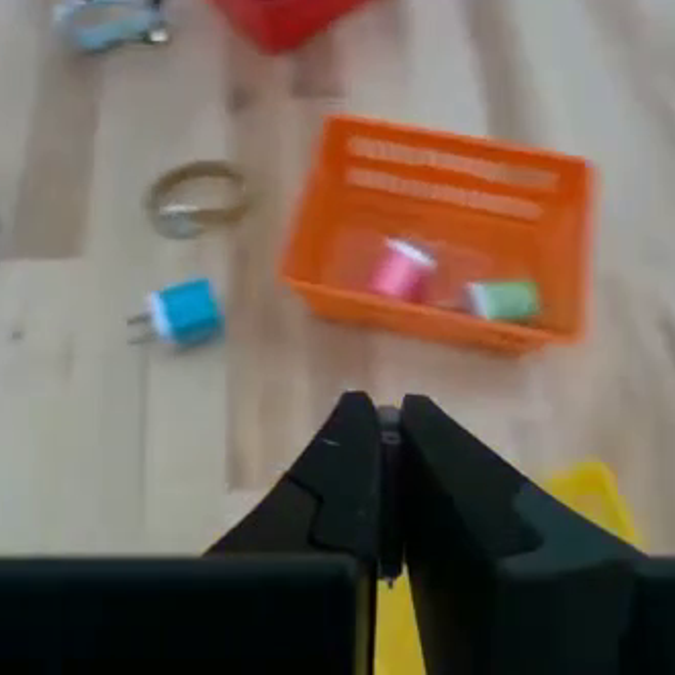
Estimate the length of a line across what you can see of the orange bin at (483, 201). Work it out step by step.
Real span ~ 15.2 cm
Edges: (300, 211), (588, 263)
Span in pixels = sqrt((588 - 300)**2 + (263 - 211)**2) = 293 px
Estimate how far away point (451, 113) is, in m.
0.45
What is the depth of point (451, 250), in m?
0.40
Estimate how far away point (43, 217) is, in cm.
41.6
